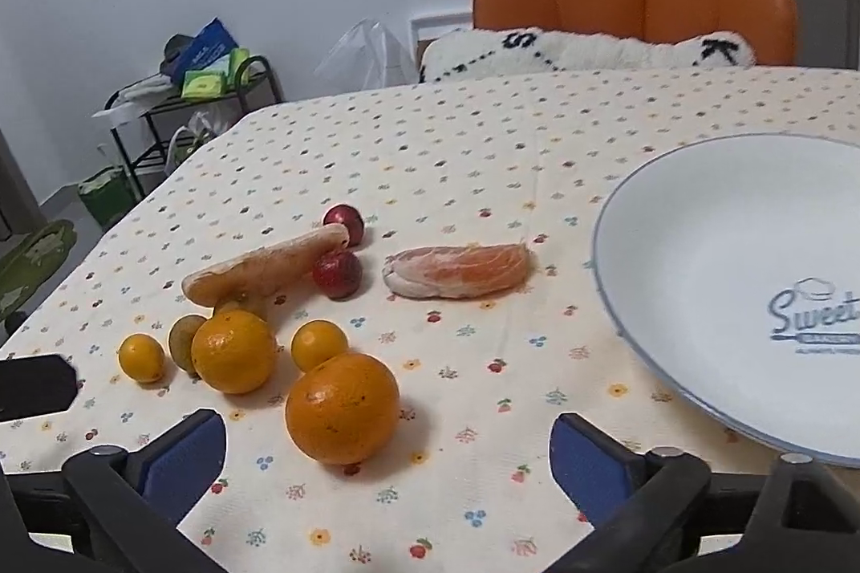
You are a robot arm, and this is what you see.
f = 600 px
Please check if the bigger orange at 343,410's width goes beyond 2cm. (yes/no)
Answer:
yes
What's the camera's distance to the white plate?
Answer:
22.1cm
